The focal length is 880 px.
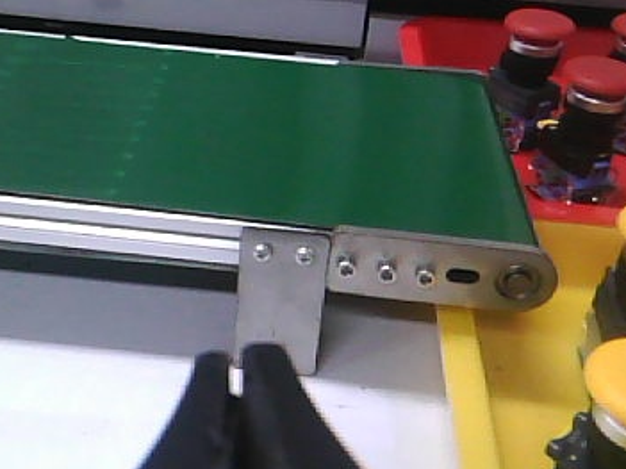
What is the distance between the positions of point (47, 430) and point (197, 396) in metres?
0.245

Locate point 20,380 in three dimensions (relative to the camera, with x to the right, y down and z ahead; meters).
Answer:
(-0.114, 0.057, 0.340)

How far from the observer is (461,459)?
301 millimetres

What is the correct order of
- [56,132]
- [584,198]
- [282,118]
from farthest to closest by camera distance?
[584,198] → [282,118] → [56,132]

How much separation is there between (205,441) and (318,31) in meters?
0.568

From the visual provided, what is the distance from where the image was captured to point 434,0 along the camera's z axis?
614mm

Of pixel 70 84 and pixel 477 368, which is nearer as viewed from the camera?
pixel 477 368

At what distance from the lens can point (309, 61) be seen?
44.6 centimetres

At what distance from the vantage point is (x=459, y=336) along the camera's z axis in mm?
341

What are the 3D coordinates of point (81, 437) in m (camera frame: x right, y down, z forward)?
(-0.085, 0.074, 0.321)

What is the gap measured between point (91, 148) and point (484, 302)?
0.165m

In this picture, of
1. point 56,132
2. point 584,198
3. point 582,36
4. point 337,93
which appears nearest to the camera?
point 56,132

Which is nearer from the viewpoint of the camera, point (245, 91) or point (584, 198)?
point (245, 91)

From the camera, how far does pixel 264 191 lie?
0.338 metres

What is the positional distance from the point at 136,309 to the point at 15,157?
8.6 cm

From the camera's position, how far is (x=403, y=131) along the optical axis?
392 millimetres

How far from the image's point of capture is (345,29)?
2.066 ft

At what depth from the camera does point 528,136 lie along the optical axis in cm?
52.2

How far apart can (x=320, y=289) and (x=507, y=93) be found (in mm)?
236

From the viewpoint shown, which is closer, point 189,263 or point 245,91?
point 189,263

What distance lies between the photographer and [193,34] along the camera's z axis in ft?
2.085

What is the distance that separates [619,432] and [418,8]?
1.362 ft

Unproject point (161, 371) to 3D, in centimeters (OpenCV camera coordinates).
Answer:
(-6.1, 5.5, 35.3)
